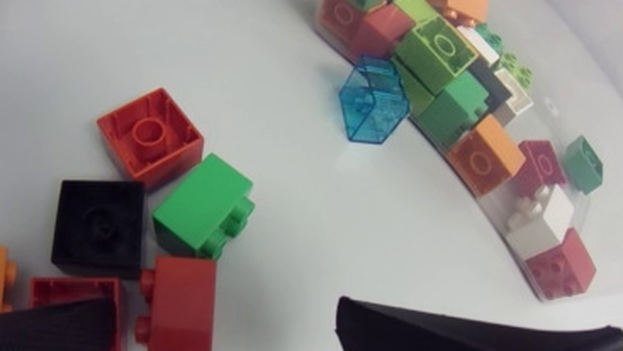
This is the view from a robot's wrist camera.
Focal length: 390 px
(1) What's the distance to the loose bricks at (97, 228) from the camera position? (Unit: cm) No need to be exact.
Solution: 12
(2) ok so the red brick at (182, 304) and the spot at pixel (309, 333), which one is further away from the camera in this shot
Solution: spot at pixel (309, 333)
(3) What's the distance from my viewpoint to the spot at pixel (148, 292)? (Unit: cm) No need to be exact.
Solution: 11
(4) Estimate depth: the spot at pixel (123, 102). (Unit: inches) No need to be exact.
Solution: 7
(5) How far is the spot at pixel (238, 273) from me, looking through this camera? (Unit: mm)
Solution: 146
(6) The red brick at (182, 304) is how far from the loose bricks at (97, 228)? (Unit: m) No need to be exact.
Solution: 0.04
